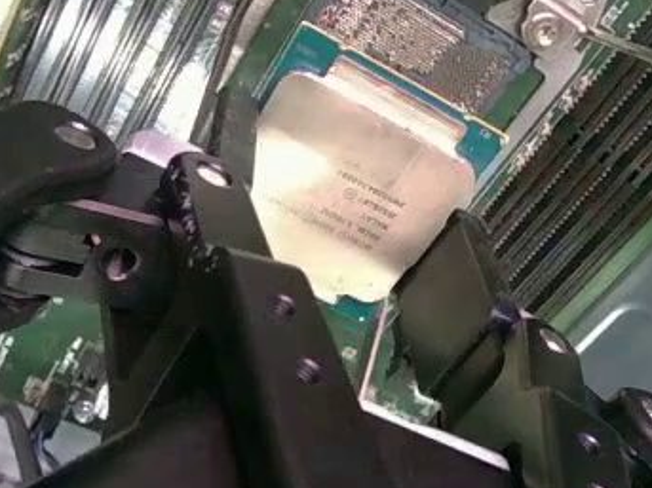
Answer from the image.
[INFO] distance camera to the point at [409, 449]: 8.7 centimetres
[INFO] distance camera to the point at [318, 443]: 7.0 centimetres
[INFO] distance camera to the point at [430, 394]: 13.2 centimetres
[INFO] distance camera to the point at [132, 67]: 17.7 centimetres
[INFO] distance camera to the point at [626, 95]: 18.8 centimetres
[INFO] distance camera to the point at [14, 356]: 22.7 centimetres
